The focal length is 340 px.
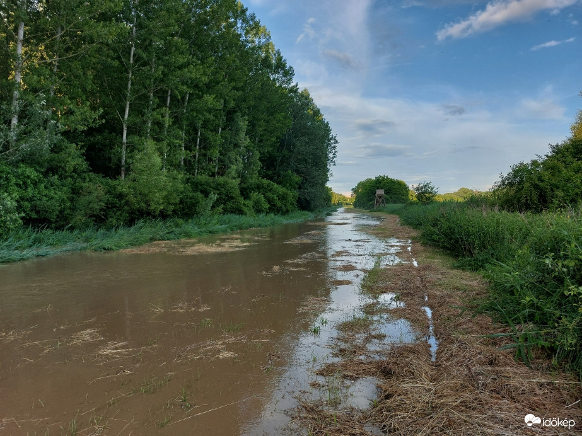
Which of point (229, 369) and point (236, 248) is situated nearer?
point (229, 369)

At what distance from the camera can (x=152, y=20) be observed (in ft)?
51.1

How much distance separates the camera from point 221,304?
5852 mm

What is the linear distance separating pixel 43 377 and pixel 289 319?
300cm

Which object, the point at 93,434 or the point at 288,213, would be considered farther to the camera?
the point at 288,213

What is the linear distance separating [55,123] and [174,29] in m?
8.41

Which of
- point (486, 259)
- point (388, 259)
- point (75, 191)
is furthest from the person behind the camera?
point (75, 191)

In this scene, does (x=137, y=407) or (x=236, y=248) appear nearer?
(x=137, y=407)

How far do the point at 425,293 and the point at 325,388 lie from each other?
3987 millimetres

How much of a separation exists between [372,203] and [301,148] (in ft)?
150

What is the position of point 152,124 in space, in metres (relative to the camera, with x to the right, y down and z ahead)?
(-7.15, -4.85, 17.56)

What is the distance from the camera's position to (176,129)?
18.7m

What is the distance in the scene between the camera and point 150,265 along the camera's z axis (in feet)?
30.1

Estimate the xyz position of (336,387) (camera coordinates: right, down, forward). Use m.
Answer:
(0.42, 1.59, 3.17)

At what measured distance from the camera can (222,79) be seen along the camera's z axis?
2120cm

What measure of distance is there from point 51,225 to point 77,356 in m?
10.2

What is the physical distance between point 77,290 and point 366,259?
7505mm

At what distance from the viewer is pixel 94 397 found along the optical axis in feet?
9.84

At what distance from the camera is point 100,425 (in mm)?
2613

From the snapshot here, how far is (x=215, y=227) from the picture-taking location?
1789cm

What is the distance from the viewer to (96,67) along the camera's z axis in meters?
15.9

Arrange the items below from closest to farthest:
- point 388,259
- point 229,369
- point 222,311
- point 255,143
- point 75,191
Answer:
point 229,369 < point 222,311 < point 388,259 < point 75,191 < point 255,143

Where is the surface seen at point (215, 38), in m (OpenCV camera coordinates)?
(-4.70, -11.28, 21.27)
